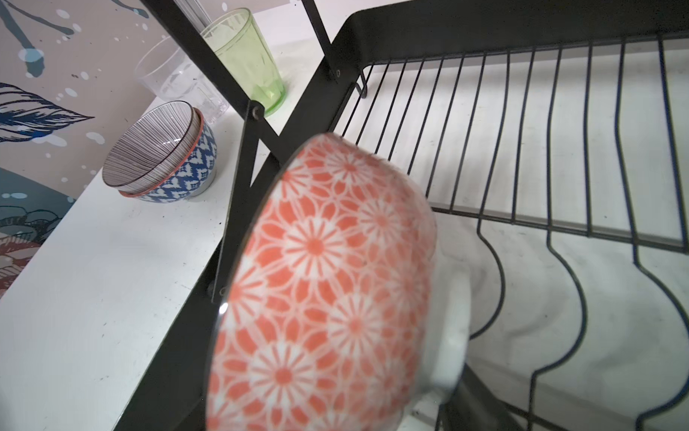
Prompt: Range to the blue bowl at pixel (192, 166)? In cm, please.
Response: In this image, the depth of the blue bowl at pixel (192, 166) is roughly 26.4 cm.

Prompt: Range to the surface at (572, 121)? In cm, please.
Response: In this image, the depth of the surface at (572, 121) is roughly 17.6 cm.

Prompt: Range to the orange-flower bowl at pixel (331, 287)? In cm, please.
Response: In this image, the depth of the orange-flower bowl at pixel (331, 287) is roughly 6.4 cm.

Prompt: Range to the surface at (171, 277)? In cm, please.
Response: In this image, the depth of the surface at (171, 277) is roughly 27.2 cm.

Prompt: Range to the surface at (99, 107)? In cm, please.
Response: In this image, the depth of the surface at (99, 107) is roughly 49.9 cm.

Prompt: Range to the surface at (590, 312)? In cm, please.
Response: In this image, the depth of the surface at (590, 312) is roughly 13.4 cm.

